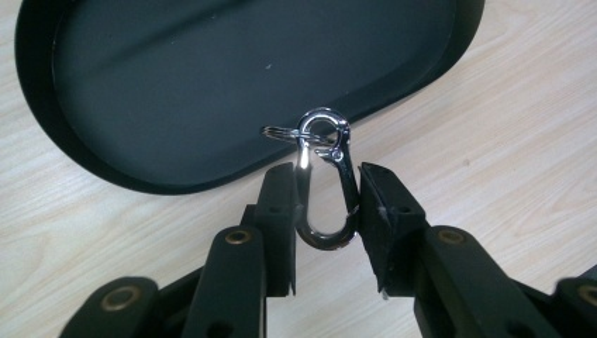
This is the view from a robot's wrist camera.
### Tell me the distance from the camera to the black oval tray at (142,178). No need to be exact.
204 millimeters

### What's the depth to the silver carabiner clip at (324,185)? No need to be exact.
228 millimeters

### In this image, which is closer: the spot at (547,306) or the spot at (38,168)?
the spot at (547,306)

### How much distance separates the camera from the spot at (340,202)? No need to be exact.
231 millimeters

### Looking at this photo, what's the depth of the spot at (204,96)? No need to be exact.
208 millimeters

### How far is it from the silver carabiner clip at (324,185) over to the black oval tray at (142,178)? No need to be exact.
126 millimeters

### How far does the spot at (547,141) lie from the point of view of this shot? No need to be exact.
263 millimeters

